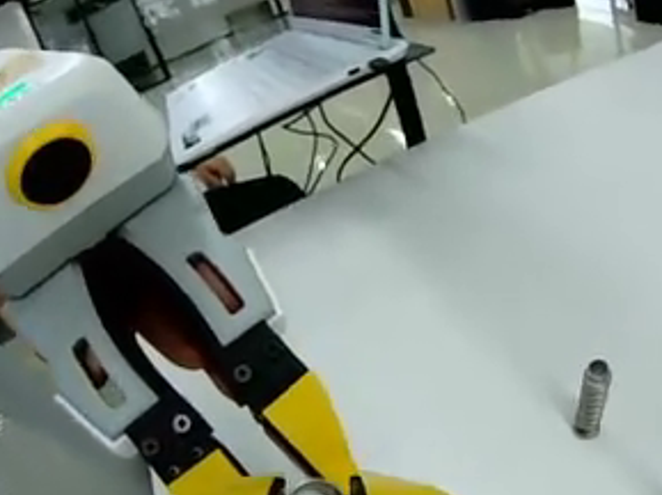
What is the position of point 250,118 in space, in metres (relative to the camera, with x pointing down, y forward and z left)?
(-0.128, 0.463, 0.078)

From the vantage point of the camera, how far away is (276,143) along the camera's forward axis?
2.79 metres

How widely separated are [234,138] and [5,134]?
0.37m

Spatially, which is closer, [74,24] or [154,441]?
[154,441]

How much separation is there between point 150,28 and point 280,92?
5.57m

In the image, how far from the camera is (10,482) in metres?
0.24

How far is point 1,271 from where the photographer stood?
12.3cm

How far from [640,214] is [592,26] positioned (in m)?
4.09

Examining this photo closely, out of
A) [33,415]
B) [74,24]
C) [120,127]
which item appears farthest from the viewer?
[74,24]

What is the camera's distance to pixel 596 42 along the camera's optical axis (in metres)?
3.06

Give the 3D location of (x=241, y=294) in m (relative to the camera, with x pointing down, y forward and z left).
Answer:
(0.015, 0.154, 0.029)

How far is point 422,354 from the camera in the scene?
336 mm

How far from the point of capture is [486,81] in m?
2.83

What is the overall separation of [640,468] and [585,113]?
490 millimetres

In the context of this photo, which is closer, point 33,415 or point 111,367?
point 111,367

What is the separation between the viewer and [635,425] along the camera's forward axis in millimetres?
233

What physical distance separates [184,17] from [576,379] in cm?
590.0

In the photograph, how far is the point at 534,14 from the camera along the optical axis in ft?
13.48

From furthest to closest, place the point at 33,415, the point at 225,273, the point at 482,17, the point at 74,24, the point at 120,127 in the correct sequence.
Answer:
the point at 74,24
the point at 482,17
the point at 33,415
the point at 225,273
the point at 120,127

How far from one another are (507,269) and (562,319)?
0.239 feet

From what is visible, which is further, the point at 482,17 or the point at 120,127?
the point at 482,17

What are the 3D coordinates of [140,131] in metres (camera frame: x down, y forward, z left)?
(-0.035, 0.134, 0.056)

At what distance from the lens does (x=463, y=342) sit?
1.090 ft
